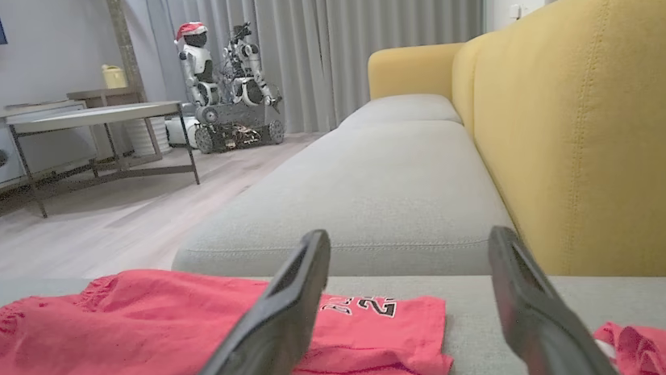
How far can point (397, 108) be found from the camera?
2.017 m

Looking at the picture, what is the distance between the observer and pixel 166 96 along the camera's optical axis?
3.997 meters

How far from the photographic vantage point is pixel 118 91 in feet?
9.755

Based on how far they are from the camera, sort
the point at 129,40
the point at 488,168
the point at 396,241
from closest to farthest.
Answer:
the point at 396,241 → the point at 488,168 → the point at 129,40

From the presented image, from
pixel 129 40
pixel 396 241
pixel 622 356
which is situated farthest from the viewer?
pixel 129 40

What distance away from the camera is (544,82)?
50.4cm

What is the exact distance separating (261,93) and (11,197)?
176.2 centimetres

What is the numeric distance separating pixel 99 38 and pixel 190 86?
688mm

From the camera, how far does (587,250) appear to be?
0.453m

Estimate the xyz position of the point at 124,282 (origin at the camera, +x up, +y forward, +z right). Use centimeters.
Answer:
(-7.9, 35.5, -16.9)

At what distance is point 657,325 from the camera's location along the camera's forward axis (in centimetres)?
26.0

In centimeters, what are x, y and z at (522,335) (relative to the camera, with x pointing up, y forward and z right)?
(-3.1, 7.5, 3.9)

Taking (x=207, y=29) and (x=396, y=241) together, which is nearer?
(x=396, y=241)

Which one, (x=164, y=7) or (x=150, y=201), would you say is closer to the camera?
(x=150, y=201)

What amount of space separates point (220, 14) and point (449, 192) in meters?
3.645

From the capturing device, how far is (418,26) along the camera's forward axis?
3445mm

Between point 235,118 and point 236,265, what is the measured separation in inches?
116.99

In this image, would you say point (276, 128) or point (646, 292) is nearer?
point (646, 292)

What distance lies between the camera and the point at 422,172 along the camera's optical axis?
2.611 ft

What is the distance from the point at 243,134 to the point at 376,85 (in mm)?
1167

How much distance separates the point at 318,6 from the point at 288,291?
12.602ft

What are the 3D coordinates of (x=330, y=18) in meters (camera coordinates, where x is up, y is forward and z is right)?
(1.472, 3.593, -0.004)

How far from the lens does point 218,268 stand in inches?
24.52
